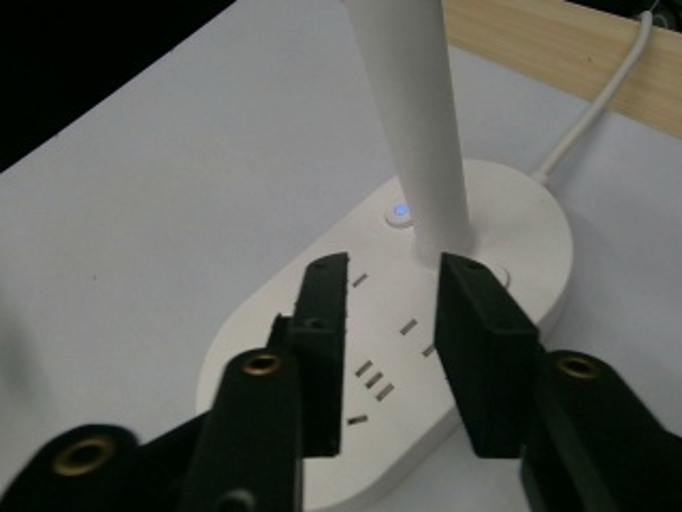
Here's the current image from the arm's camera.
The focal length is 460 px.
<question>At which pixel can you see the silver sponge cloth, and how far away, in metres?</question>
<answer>I don't see any silver sponge cloth in this image.</answer>
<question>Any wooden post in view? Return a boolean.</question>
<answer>False</answer>
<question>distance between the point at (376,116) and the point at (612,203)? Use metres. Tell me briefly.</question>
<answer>approx 0.147 m</answer>
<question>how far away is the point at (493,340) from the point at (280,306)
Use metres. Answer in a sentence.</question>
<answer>I get 0.145 m.</answer>
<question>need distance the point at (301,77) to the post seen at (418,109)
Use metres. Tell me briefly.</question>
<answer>~0.237 m</answer>
